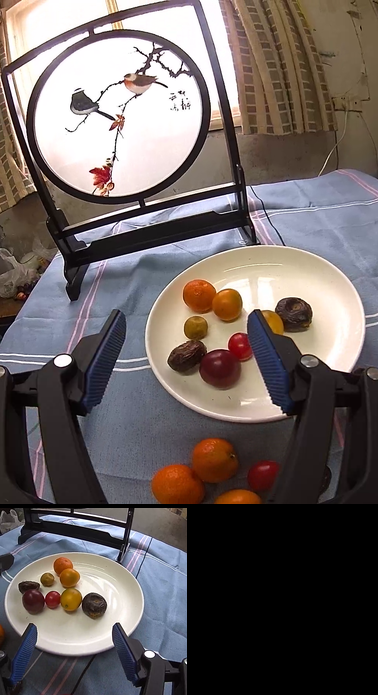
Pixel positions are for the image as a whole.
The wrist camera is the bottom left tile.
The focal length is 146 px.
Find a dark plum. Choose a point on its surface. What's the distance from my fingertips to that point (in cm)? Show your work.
Where the fingertips would meet: at (76, 628), depth ≈ 12.9 cm
Dark plum: at (33, 602), depth ≈ 23.3 cm
Ahead = object depth − fingertip depth = 23.3 − 12.9 = 10.4 cm
Right of the fingertips ≈ -7.0 cm
Down from the fingertips ≈ -1.4 cm
Total distance = √(ahead² + right² + down²) = √(10.4² + (-7.0)² + (-1.4)²) = 12.6 cm
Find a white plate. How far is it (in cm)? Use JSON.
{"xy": [121, 579], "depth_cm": 30.0}
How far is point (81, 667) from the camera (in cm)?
18.5
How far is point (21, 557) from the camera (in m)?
0.370
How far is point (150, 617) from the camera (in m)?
0.255
